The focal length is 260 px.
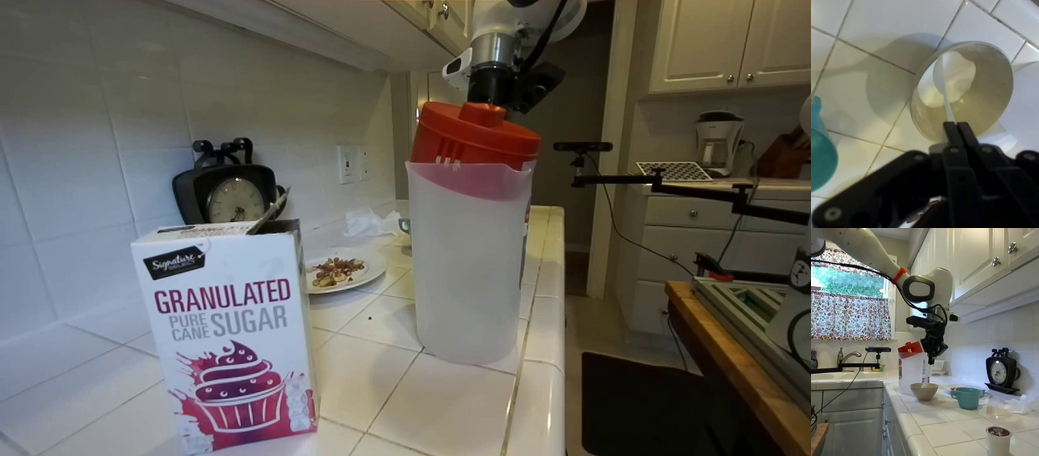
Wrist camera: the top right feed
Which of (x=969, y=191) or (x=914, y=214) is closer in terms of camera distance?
(x=969, y=191)

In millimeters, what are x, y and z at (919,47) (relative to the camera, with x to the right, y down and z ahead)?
(-7, -80, 303)

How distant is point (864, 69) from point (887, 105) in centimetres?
5.7

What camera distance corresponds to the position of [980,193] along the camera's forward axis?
92 mm

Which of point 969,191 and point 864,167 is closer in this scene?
point 969,191

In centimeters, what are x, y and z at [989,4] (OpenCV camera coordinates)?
(7.6, -13.0, 30.4)

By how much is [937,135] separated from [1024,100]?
0.433 ft

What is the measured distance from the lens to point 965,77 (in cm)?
32.7

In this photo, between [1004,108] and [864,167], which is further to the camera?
[864,167]

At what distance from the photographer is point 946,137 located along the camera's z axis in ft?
0.501

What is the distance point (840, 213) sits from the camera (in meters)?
0.085

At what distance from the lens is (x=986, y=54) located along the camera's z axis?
0.947ft

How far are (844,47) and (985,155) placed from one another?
0.211 metres

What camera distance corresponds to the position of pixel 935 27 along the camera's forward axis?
297mm

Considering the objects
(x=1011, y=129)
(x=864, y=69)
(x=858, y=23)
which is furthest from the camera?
(x=1011, y=129)

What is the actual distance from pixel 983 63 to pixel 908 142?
0.152 m

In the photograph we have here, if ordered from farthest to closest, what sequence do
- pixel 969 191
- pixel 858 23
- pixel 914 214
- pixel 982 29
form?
pixel 982 29, pixel 858 23, pixel 914 214, pixel 969 191

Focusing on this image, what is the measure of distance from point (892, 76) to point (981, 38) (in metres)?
0.122

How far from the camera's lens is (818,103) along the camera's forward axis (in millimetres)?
233

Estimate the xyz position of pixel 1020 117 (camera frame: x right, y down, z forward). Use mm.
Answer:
(125, 5, 347)

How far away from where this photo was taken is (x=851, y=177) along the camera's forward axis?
1.214ft

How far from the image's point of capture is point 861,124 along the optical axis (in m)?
0.331

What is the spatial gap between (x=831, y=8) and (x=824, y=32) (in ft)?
0.083
